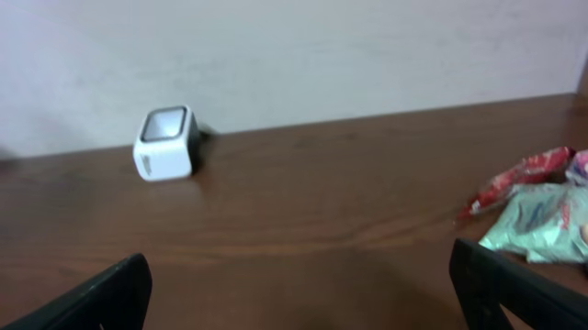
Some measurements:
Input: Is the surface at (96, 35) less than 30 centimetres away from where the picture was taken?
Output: Nope.
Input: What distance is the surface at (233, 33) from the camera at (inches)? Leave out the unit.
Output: 20.8
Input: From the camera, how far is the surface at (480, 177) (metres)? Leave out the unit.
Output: 0.395
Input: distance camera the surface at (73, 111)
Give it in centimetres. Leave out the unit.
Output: 60.8
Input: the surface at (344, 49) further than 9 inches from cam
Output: Yep.
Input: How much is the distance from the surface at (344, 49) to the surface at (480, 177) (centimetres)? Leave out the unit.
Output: 30.9
